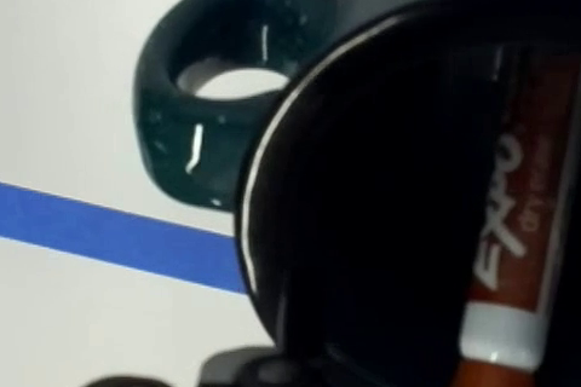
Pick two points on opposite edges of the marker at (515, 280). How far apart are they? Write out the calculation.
True span: about 1.6 cm
Edge pixels: (472, 271), (553, 288)
Apparent span = sqrt((553 - 472)^2 + (288 - 271)^2) = 83 px
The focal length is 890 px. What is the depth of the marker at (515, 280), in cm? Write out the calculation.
Depth = focal length * true span / apparent span = 890 * 1.6 / 83 = 17.2 cm
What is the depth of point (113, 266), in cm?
30.5
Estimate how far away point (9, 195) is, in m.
0.294
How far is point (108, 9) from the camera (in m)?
0.247
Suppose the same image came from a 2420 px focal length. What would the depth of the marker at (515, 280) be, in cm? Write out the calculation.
Depth = focal length * true span / apparent span = 2420 * 1.6 / 83 = 46.7 cm
